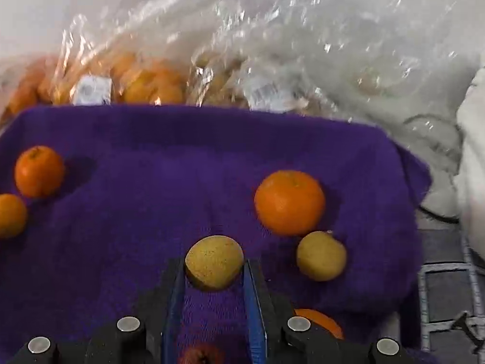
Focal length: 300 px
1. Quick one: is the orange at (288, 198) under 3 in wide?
Yes
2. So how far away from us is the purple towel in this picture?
8.4 in
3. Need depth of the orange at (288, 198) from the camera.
6.3 in
